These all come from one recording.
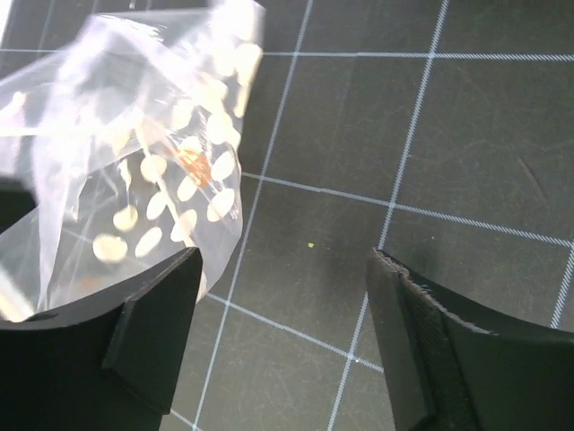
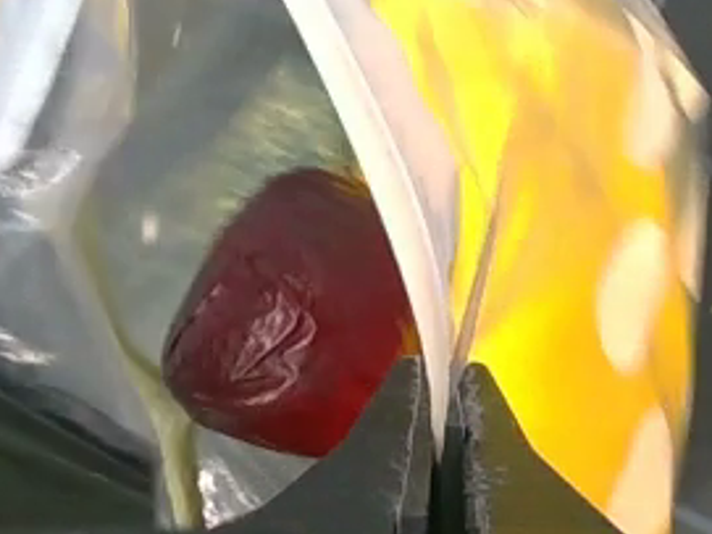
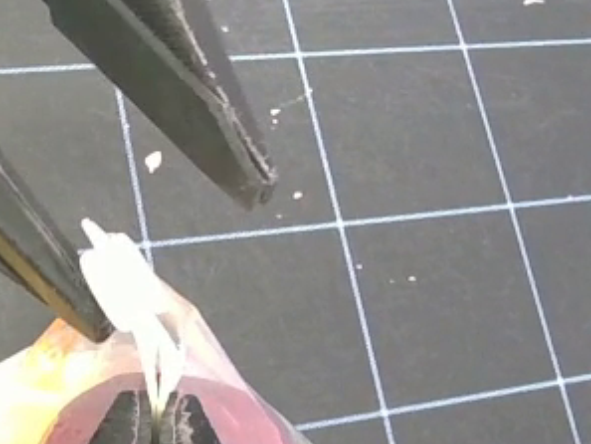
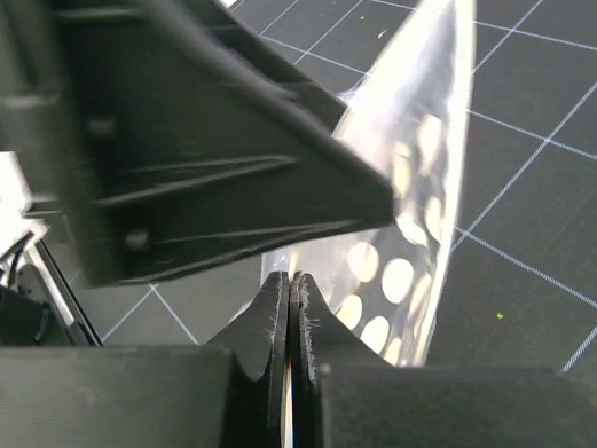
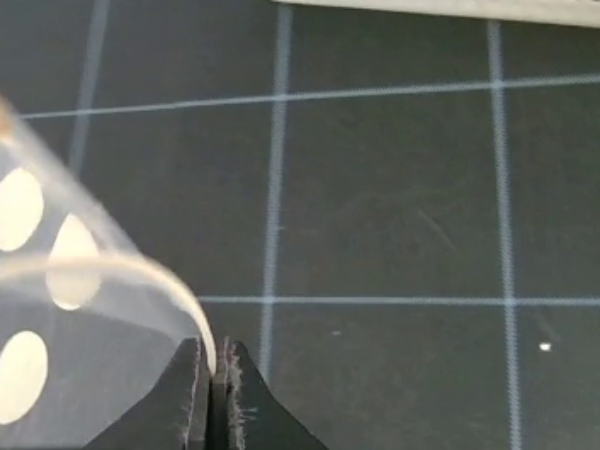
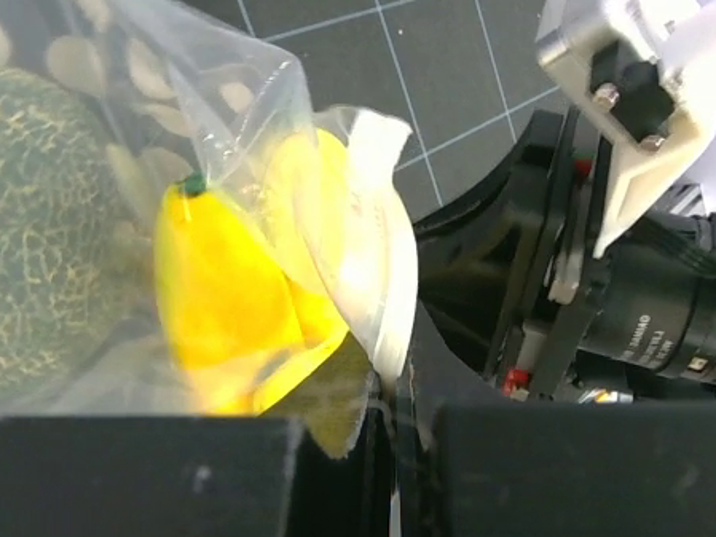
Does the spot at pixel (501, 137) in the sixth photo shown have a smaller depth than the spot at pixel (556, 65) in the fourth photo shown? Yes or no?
No
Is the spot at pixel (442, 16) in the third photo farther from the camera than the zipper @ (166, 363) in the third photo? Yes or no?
Yes
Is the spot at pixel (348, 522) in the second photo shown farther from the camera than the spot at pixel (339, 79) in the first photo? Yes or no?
No
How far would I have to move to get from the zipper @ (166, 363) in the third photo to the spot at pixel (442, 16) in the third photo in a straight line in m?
0.417
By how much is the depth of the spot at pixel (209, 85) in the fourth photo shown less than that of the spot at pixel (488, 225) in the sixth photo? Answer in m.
0.088
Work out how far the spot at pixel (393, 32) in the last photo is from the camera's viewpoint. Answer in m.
0.435
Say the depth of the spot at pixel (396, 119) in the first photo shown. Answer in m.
0.247
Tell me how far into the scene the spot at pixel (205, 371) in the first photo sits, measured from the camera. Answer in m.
0.292
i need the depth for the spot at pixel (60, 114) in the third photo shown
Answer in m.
0.404
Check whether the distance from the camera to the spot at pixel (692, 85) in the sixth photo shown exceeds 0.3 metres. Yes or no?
No
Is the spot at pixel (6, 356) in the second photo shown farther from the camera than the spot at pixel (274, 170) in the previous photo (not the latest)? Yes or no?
No
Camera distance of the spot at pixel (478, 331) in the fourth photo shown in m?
0.310
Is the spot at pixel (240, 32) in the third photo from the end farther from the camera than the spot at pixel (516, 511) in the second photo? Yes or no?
Yes
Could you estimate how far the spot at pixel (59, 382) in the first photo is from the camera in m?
0.063
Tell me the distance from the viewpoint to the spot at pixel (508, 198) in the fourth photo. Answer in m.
0.355
